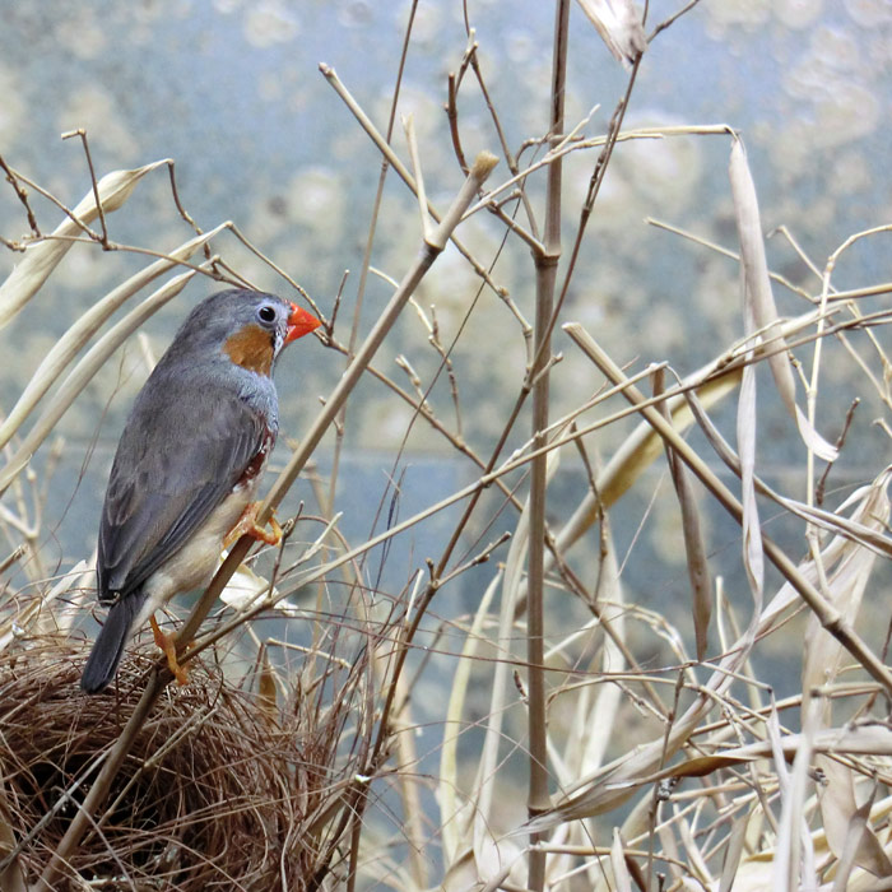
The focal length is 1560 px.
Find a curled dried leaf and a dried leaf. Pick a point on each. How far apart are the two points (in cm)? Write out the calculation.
Curled dried leaf: pixel (765, 294), depth: about 32.6 cm
Dried leaf: pixel (749, 475), depth: about 31.5 cm
Offset across the image: about 3.8 cm
Depth offset = 32.6 - 31.5 = 1.1 cm
Total distance = sqrt(offset across the image^2 + depth offset^2) = sqrt(3.8^2 + 1.1^2) = 4.0 cm
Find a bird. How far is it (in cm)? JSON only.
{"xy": [187, 464], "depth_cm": 41.0}
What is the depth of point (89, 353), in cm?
35.3
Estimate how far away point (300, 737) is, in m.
0.379
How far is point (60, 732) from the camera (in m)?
0.372
